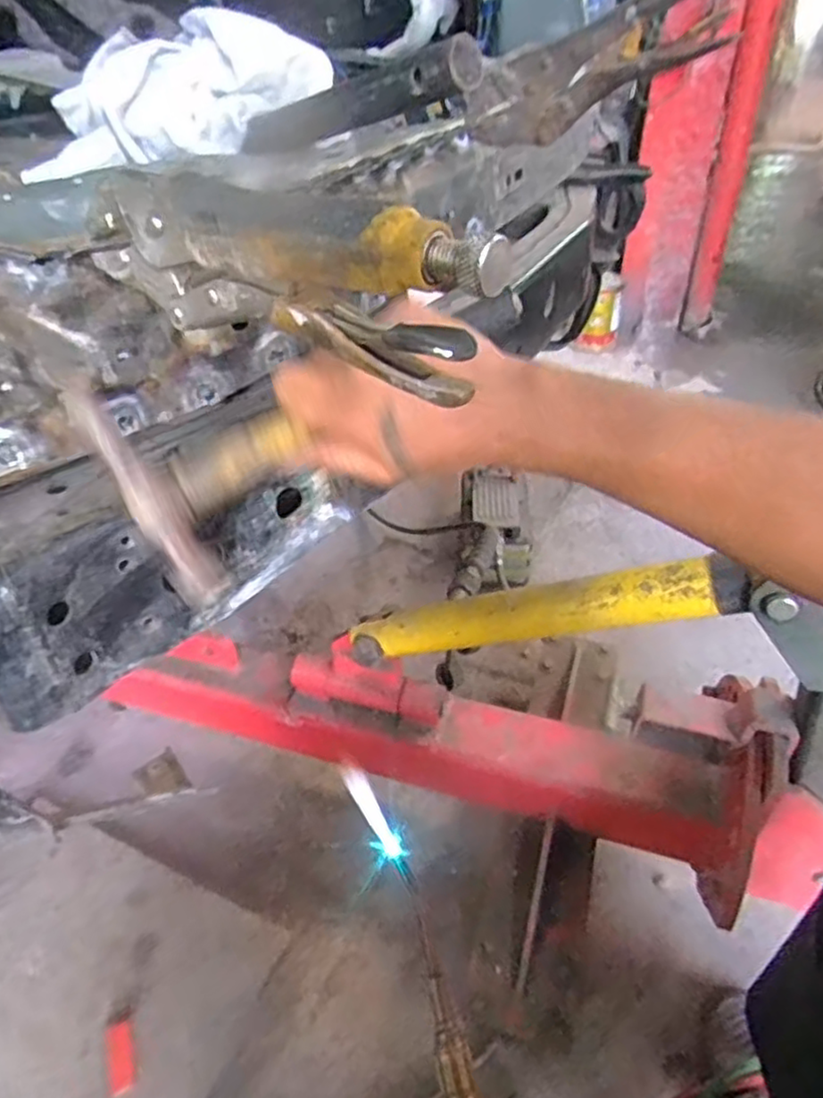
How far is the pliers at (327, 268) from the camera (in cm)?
25.6
